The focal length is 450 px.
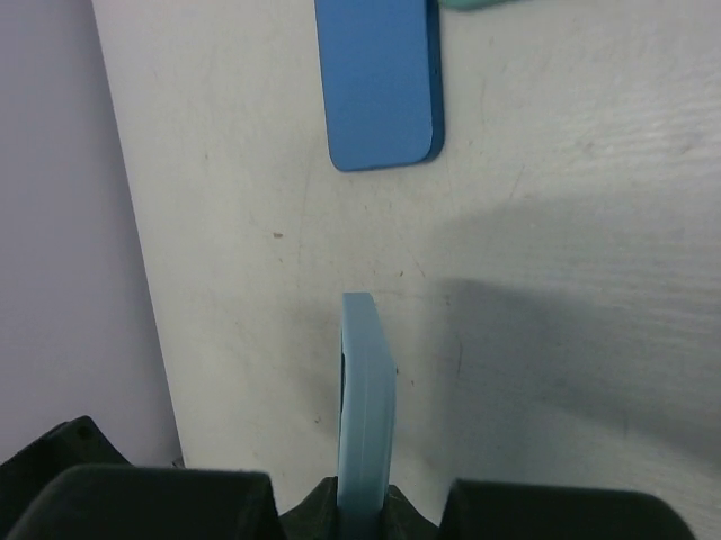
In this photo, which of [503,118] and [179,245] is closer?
[503,118]

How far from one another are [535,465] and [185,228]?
1.248ft

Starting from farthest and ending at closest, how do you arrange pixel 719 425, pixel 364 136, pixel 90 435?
pixel 90 435 > pixel 364 136 > pixel 719 425

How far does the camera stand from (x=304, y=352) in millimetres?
326

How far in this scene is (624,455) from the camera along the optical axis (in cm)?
15.2

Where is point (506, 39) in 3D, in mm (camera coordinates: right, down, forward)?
(45, -70, 135)

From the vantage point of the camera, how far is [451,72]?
0.153 meters

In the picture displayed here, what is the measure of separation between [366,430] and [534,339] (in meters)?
0.097

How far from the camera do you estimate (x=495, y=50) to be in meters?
0.138

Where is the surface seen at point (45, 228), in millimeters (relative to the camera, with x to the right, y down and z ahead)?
(-318, -40, 447)

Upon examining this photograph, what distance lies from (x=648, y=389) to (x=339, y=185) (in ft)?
0.512

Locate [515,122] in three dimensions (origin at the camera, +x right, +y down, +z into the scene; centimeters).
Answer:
(5.1, -4.7, 14.2)

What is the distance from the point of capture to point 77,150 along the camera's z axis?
45.7 centimetres

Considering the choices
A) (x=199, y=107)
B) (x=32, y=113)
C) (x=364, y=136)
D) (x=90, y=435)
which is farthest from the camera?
(x=32, y=113)

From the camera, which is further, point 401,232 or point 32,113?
point 32,113

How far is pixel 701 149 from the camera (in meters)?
0.107

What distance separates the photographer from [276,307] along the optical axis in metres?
0.339

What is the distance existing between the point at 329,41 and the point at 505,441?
0.190 meters

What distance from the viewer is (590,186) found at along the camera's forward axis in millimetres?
130

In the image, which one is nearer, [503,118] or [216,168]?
[503,118]

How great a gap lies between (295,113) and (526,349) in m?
0.162

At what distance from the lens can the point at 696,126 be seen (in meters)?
0.106

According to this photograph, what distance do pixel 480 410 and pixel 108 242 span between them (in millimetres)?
445
